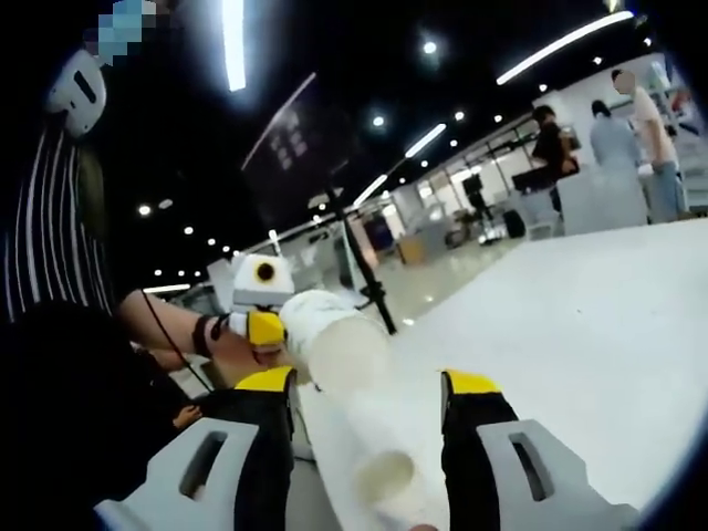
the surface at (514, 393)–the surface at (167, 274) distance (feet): 25.3
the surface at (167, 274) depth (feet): 16.6
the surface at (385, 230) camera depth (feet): 20.6
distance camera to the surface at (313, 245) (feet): 22.2
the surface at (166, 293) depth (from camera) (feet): 16.3
